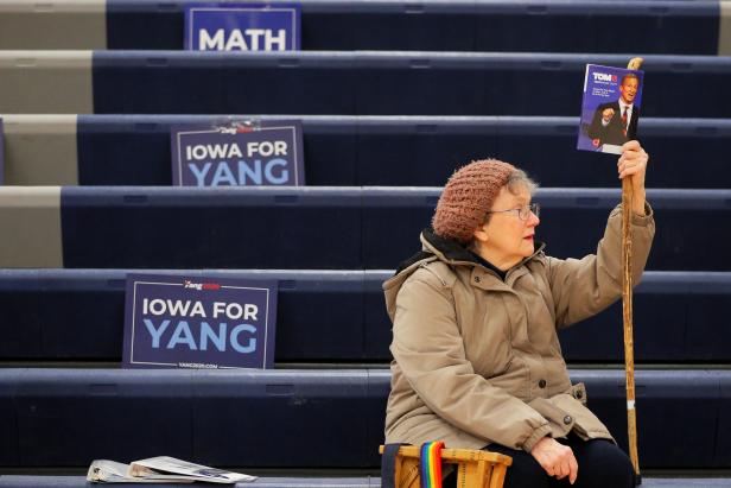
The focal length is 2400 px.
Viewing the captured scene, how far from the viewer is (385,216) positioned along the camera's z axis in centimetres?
612

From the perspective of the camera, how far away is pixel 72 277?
5.73 meters

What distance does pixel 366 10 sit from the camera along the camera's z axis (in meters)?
7.59

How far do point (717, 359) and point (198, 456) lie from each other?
1332mm

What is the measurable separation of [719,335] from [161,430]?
1.41 metres

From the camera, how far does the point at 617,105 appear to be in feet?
15.1

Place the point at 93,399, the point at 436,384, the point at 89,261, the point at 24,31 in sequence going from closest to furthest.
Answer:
the point at 436,384 → the point at 93,399 → the point at 89,261 → the point at 24,31

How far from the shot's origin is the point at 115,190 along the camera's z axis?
612 centimetres

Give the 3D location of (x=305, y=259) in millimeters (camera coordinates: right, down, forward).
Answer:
(-154, 40, 6176)

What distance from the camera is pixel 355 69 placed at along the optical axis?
23.1 feet

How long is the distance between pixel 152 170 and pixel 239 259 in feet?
1.87

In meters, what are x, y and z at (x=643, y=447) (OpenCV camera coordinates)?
(0.62, 0.45, 5.34)

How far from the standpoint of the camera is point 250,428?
526cm

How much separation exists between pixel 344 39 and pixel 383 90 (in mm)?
661

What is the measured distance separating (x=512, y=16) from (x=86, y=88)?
1.39m

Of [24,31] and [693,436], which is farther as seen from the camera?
[24,31]

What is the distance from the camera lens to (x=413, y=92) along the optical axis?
7.06 meters

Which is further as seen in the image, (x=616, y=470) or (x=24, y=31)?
(x=24, y=31)

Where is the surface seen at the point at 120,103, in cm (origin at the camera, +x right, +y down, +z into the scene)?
(-73, -42, 717)

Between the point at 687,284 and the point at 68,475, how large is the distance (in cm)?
155

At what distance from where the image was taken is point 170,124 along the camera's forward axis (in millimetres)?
6520

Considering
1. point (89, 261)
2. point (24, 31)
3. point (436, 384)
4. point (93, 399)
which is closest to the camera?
point (436, 384)

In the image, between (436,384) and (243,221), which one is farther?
(243,221)
